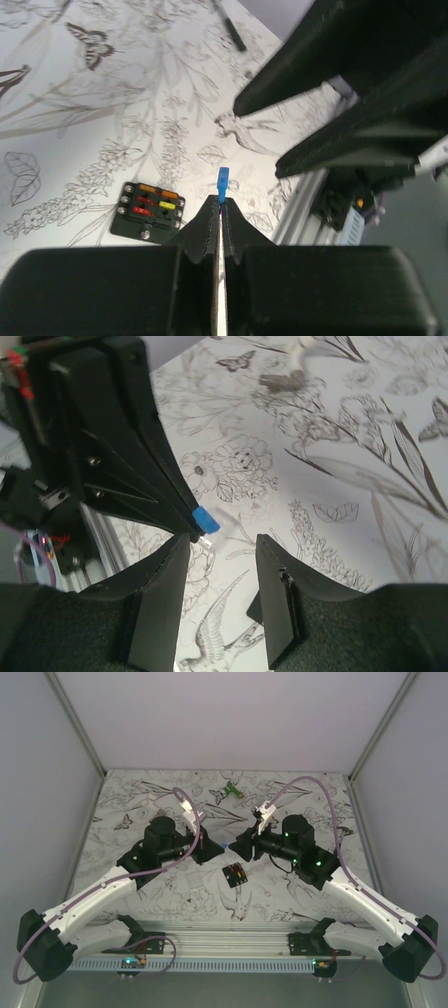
- Checking: how far is the blue fuse at pixel (205,519) from my camera right now (cm)? Return JSON.
- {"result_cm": 17.7}
- How far left/right must the TCP travel to sit in line with the blue fuse at pixel (205,519) (cm)? Return JSON. Use signs: + is right.
- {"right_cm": -0.7}
